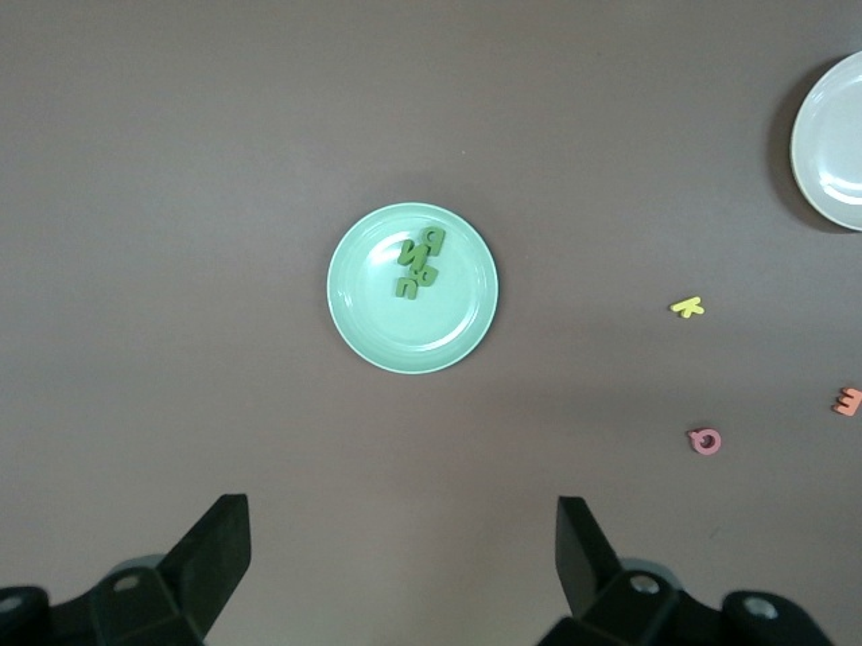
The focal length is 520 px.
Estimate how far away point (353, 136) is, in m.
0.614
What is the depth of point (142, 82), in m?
0.615
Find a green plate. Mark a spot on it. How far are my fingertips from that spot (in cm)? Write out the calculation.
Where the fingertips would meet: at (402, 525), depth: about 16.4 cm
Green plate: at (411, 337), depth: about 63.9 cm
Ahead = object depth - fingertip depth = 63.9 - 16.4 = 47.5 cm
Right of the fingertips: about -1.9 cm
Down from the fingertips: about -5.2 cm
Total distance = sqrt(ahead^2 + right^2 + down^2) = sqrt(47.5^2 + (-1.9)^2 + (-5.2)^2) = 47.8 cm
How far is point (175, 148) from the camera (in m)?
0.623
